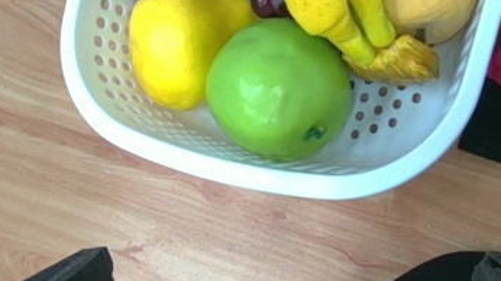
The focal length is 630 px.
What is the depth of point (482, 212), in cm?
37.2
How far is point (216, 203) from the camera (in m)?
0.42
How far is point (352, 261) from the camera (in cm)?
39.2
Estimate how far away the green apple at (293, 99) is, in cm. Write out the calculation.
True size ≈ 7.9 cm
Edges: (218, 55), (340, 127)
Apparent size = √((340 - 218)² + (127 - 55)²) = 142 px
Distance = focal length · true size / apparent size = 630 · 7.9 / 142 = 35.0 cm
